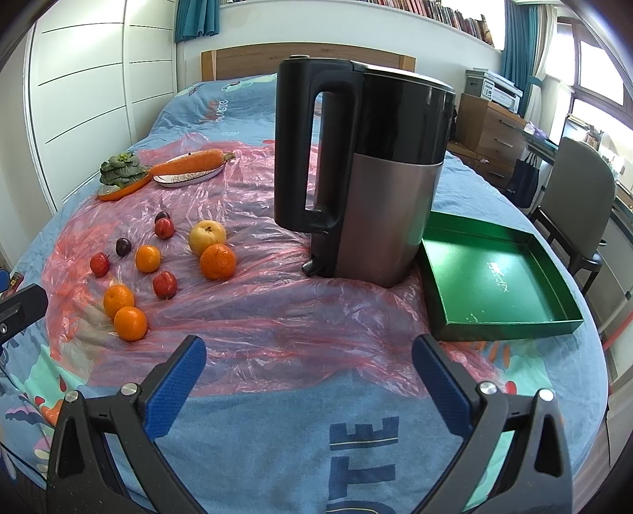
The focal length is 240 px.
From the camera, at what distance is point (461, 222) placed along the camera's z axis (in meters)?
0.355

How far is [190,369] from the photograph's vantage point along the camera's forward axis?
3.55 inches

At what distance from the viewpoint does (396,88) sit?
13.8cm

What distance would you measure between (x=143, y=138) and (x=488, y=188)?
184.3 centimetres

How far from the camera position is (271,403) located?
0.585ft

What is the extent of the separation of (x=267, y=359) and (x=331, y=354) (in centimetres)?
5.9

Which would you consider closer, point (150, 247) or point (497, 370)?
point (497, 370)

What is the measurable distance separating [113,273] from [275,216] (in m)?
0.273

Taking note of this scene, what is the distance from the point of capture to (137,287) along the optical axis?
0.259 m

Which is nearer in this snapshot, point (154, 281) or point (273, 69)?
point (154, 281)

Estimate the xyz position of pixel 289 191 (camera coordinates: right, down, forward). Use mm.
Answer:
(-16, -58, 183)

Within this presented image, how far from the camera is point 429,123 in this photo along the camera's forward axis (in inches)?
6.18

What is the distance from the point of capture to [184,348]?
91mm

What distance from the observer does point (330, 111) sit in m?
0.174

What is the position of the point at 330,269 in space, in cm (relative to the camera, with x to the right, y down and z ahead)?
(2.5, 0.5, 27.8)

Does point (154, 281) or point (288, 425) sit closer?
point (288, 425)

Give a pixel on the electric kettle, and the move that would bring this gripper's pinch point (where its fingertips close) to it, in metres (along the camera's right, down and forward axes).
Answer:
(368,174), offset (0.050, -0.114, 0.065)

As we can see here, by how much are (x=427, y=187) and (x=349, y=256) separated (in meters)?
0.111
